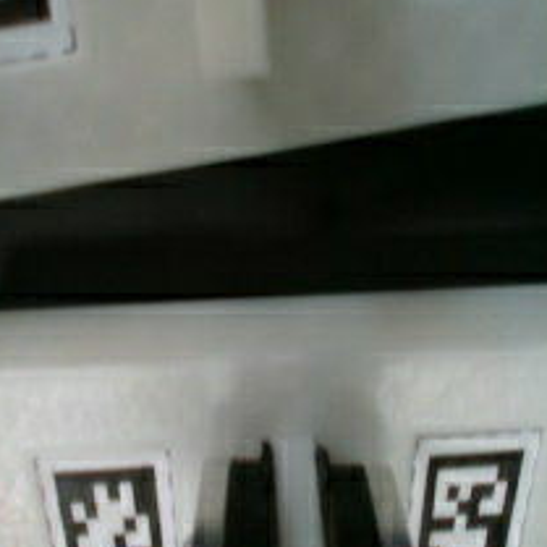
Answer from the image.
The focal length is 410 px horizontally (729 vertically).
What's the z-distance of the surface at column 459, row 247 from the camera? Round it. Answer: 9 cm
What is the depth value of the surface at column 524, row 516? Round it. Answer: 8 cm
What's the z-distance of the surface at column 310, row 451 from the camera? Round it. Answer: 8 cm
